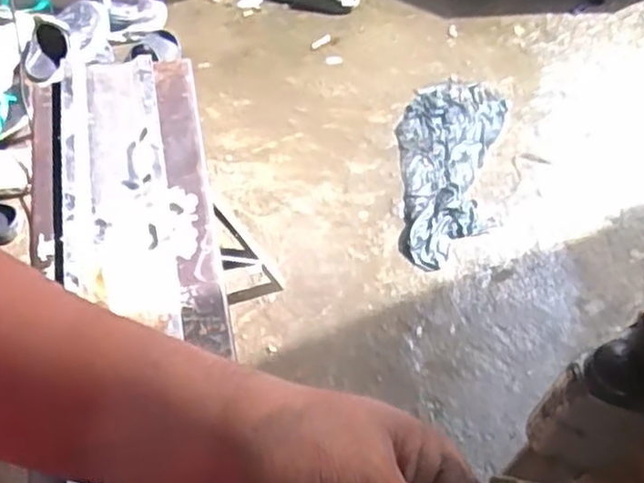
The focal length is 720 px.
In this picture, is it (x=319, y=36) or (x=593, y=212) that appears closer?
(x=593, y=212)

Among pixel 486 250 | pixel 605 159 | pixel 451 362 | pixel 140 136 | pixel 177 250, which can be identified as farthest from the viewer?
pixel 605 159

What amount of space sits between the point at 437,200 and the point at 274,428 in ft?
5.030

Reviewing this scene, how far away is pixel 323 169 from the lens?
1.786m

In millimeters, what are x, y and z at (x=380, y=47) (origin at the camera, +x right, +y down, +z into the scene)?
(167, -556, 2092)

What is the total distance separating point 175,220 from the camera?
3.568ft

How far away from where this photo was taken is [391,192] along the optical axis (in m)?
1.758

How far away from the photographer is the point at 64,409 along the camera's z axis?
0.298 m

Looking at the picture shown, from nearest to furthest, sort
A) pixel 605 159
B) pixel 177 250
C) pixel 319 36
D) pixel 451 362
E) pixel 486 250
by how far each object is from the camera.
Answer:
pixel 177 250 → pixel 451 362 → pixel 486 250 → pixel 605 159 → pixel 319 36

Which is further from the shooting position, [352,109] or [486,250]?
[352,109]

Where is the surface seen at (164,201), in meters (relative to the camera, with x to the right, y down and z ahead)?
(-0.240, -0.060, 1.099)

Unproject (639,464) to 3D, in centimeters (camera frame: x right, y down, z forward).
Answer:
(14.6, 10.2, 33.3)

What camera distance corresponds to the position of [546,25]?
2.239m

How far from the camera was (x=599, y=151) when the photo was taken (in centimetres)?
188.0

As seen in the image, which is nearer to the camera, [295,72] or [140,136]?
[140,136]

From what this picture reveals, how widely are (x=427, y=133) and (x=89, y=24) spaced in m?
0.885

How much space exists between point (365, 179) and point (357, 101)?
0.305 meters

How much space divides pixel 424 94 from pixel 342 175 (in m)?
0.377

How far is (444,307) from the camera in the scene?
1.596 m

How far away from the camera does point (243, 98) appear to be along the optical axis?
1917 millimetres

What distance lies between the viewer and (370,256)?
5.456ft

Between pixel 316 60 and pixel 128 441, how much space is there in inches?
73.92

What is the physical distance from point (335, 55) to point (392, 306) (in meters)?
0.832
